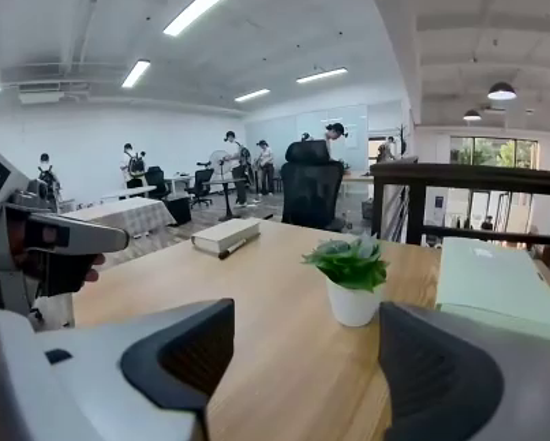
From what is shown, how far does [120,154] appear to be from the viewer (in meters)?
4.321

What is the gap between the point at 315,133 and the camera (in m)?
5.283

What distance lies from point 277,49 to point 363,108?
8.436ft

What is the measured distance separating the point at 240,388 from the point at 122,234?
0.811ft

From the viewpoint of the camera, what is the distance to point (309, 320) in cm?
36.5

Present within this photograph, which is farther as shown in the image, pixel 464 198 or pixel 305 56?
pixel 464 198

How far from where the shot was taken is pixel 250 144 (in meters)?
6.535

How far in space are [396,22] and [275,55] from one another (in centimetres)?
412.8

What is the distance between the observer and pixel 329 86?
183.18 inches

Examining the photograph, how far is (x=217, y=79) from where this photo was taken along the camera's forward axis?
17.408ft

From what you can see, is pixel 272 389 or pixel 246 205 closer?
pixel 272 389

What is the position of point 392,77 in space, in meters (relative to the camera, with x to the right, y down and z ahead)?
(2.852, -3.602, 3.884)

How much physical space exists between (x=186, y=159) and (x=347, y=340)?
6203mm

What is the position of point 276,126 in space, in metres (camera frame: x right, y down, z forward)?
(-0.011, -2.856, 5.858)

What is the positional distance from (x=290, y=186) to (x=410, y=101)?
11.977ft

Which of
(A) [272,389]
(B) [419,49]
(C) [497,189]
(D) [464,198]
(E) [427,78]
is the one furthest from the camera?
(D) [464,198]

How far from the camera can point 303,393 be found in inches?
9.01

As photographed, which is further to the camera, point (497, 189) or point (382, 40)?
point (382, 40)

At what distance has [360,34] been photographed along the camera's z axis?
9.930 feet

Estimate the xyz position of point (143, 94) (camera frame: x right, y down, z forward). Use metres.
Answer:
(-3.301, -2.946, 4.151)

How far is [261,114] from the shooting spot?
6.014 m

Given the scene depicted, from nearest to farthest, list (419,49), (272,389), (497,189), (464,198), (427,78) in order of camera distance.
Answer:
1. (272,389)
2. (497,189)
3. (419,49)
4. (427,78)
5. (464,198)

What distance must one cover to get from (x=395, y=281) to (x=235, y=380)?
387 mm
